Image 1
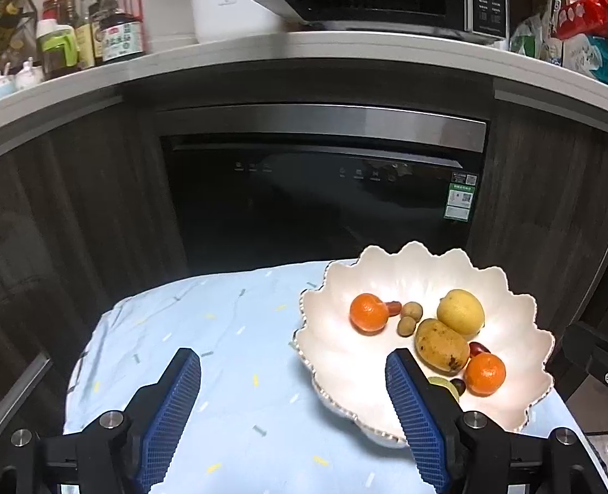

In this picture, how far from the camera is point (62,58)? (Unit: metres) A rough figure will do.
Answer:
0.52
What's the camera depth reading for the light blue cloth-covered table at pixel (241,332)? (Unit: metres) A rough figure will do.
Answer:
0.40
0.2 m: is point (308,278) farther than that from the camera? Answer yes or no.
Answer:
Yes
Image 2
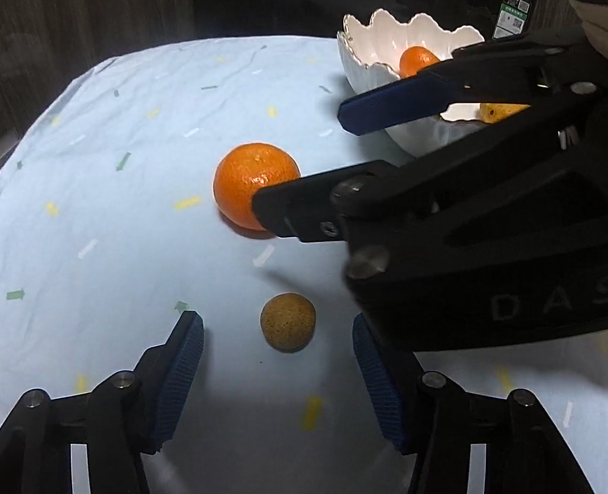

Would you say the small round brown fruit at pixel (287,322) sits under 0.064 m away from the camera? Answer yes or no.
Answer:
No
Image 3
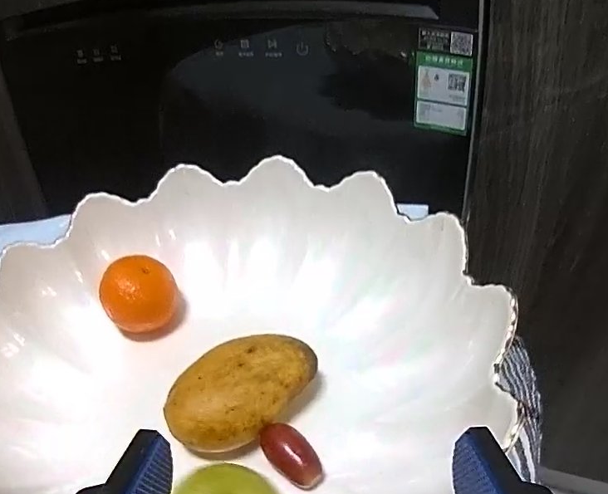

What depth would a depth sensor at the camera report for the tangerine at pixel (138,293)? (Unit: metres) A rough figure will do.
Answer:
0.27
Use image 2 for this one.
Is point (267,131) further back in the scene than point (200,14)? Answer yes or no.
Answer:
No
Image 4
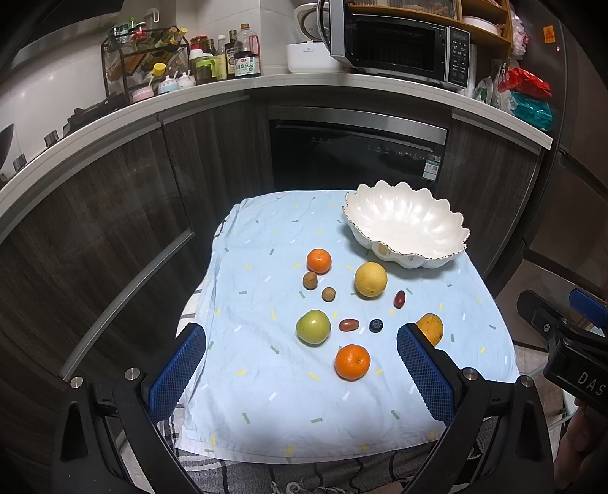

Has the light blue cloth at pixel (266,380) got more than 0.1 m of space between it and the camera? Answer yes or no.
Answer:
Yes
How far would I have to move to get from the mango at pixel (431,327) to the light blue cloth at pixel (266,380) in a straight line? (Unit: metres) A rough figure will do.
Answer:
0.24
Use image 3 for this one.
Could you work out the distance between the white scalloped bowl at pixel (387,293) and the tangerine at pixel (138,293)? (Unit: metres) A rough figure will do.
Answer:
0.14
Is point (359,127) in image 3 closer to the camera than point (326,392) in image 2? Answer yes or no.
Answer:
No
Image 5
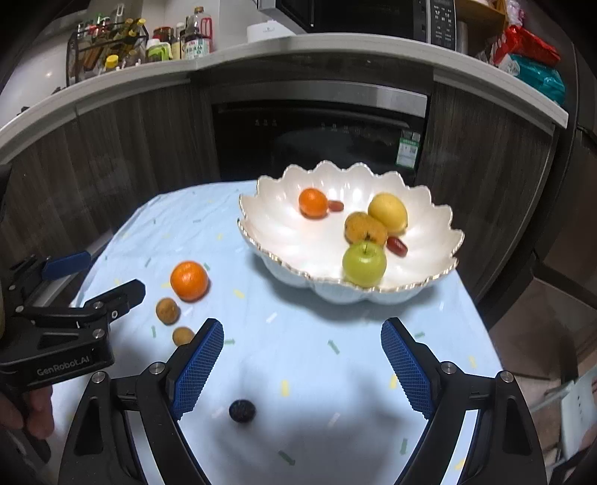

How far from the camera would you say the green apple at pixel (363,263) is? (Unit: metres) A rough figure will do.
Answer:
0.22
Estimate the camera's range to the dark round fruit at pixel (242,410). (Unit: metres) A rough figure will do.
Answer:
0.15
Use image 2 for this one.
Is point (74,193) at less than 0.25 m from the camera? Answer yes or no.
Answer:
Yes
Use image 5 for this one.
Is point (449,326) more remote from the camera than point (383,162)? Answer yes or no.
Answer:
No
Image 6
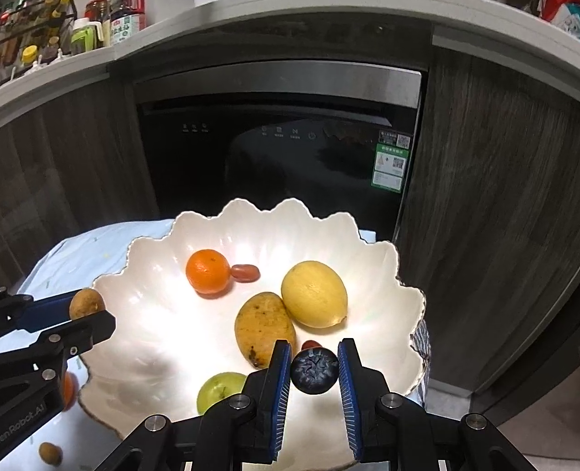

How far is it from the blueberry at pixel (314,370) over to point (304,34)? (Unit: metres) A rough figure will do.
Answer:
0.39
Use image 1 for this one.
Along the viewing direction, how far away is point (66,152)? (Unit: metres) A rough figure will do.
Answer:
0.43
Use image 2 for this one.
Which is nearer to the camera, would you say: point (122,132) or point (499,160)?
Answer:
point (499,160)
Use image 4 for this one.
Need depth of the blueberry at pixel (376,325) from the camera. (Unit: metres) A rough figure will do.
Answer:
0.33
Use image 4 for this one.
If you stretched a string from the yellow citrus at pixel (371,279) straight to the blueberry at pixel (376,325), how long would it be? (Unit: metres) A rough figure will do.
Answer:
0.07
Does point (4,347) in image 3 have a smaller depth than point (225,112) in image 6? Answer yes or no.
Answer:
Yes
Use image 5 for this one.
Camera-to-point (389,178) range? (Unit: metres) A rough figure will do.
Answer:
0.35
